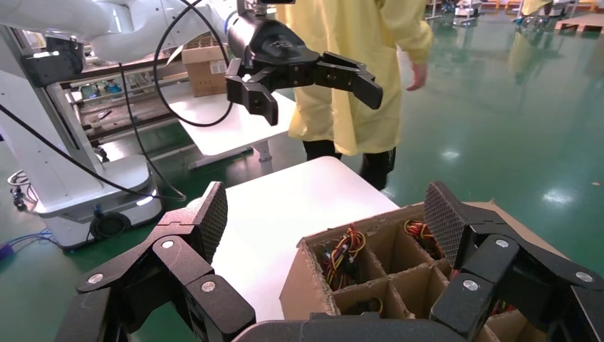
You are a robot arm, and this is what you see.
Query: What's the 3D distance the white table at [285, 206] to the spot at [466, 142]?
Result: 1.9 meters.
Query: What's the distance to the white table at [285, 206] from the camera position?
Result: 0.9 meters.
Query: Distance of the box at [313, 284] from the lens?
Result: 0.4 meters.
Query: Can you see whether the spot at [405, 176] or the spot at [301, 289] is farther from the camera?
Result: The spot at [405, 176].
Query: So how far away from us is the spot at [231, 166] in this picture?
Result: 2.3 meters.
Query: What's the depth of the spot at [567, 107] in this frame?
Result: 2.7 meters.
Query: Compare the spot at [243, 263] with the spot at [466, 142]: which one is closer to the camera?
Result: The spot at [243, 263].
